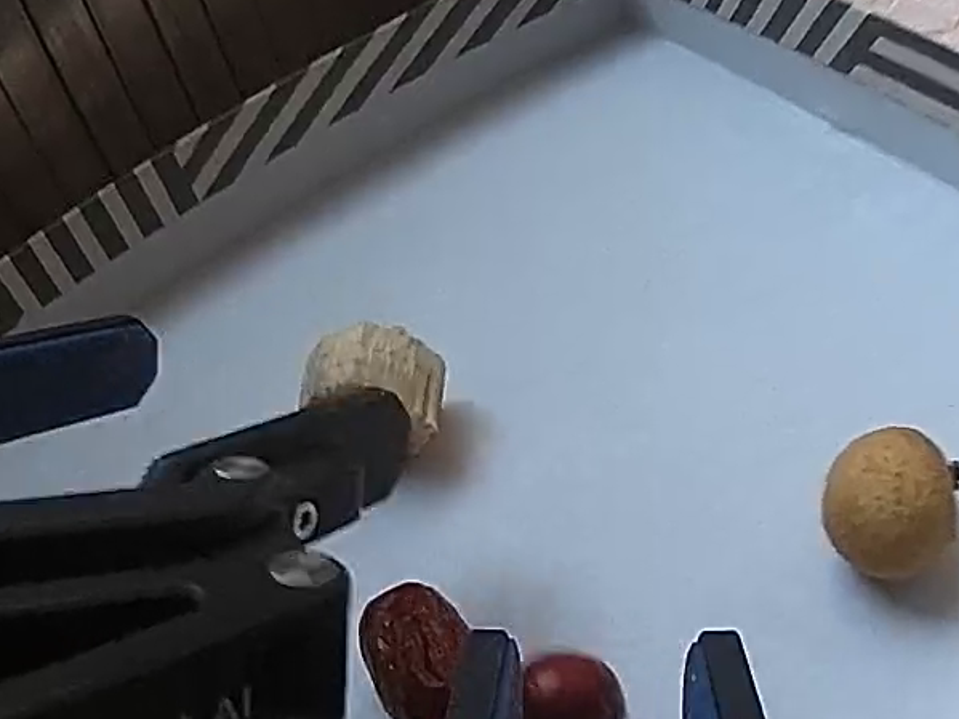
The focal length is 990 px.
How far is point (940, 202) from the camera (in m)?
0.22
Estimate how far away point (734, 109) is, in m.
0.25
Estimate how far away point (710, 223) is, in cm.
22.6
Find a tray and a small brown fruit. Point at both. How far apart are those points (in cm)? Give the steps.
Tray: pixel (697, 221), depth ≈ 22.8 cm
Small brown fruit: pixel (892, 489), depth ≈ 14.9 cm
Offset in the image plane ≈ 6.1 cm
Depth offset = 22.8 - 14.9 = 7.9 cm
Straight-line distance = √(offset in the image plane² + depth offset²) = √(6.1² + 7.9²) = 10.0 cm
